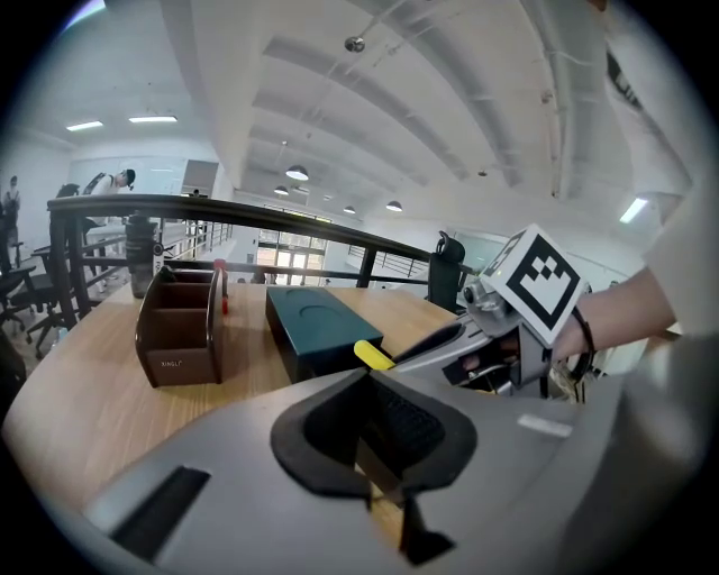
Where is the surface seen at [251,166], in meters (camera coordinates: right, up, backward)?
(-3.976, 4.346, -4.770)

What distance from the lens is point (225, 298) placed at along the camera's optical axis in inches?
13.27

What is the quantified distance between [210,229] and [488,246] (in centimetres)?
802.2

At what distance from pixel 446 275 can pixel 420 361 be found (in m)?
1.00

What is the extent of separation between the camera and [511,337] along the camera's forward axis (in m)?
0.11

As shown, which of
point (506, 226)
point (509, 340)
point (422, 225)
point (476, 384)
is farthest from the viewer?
point (422, 225)

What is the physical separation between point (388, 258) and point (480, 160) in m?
4.03

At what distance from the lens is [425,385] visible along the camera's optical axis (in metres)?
0.08

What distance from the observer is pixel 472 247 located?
16.864 feet

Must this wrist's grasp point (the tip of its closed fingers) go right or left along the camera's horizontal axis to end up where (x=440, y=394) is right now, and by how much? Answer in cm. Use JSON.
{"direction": "right", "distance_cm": 2.8}

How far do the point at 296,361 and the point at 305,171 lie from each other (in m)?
4.29

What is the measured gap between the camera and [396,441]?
0.07 meters

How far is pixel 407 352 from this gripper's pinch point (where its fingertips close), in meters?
0.08

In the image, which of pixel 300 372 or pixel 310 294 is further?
pixel 310 294

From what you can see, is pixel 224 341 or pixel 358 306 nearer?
pixel 224 341

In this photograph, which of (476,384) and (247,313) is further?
(247,313)

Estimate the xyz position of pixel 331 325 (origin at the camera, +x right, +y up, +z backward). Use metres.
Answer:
(-0.048, -0.066, -0.280)

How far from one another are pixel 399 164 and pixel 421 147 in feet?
3.41

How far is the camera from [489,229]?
381.6cm

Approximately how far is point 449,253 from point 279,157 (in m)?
6.14

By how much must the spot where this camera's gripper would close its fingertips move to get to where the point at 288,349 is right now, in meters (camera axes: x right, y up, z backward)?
(-0.111, -0.038, -0.112)

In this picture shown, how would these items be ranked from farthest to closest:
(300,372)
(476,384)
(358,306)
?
(358,306) → (300,372) → (476,384)

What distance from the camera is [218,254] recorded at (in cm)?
361.7

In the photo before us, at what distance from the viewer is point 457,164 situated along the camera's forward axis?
3.59 metres

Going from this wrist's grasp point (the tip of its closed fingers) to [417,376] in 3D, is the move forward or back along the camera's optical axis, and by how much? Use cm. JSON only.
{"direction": "forward", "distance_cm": 2.7}

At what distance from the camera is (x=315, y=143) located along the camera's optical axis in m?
3.78

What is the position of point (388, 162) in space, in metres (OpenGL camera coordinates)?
(0.811, 3.645, -4.303)
